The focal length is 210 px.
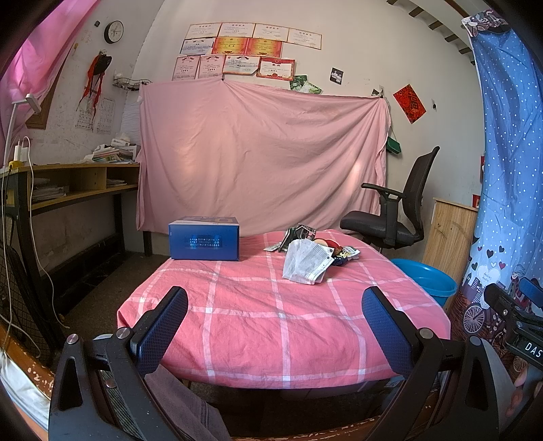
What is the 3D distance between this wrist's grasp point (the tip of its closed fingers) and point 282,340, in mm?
150

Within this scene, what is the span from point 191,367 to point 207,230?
0.822 ft

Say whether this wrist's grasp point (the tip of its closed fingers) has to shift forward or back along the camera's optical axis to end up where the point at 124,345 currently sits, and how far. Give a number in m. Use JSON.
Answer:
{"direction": "back", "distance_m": 0.077}

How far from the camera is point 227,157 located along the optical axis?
1314mm

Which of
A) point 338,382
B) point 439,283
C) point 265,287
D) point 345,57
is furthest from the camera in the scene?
point 345,57

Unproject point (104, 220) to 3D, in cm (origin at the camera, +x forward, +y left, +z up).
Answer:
(116.2, 123.4, 6.3)

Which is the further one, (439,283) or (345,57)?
(345,57)

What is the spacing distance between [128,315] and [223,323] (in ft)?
0.45

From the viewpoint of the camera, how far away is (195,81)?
44.65 inches

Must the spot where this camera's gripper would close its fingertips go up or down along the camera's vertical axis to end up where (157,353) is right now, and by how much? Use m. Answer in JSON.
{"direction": "down", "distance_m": 0.019}

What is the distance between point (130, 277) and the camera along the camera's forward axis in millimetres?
1127

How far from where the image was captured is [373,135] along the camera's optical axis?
132.9 cm

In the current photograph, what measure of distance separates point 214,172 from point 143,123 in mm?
652

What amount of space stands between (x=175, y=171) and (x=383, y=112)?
1.61 meters

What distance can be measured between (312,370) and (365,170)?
4.847 feet

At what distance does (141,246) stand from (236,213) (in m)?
0.84

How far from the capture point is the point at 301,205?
1.43m

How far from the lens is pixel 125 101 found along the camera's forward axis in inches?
42.53

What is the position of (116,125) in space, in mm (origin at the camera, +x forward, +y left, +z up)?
(1081, 1161, 772)

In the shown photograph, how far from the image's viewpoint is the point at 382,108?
127.2cm

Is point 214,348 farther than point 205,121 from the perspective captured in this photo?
No

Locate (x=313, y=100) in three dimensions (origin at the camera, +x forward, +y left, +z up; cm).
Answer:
(126.8, -28.8, 91.8)

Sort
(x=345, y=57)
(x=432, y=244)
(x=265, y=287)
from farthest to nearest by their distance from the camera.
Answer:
(x=345, y=57) → (x=432, y=244) → (x=265, y=287)

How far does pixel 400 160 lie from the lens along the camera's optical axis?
4.737 feet

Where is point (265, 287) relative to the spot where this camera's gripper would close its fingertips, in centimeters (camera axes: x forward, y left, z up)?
(20.6, 1.2, -6.2)

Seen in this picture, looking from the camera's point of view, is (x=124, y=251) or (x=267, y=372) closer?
(x=267, y=372)

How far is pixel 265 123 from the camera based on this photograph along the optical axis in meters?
1.29
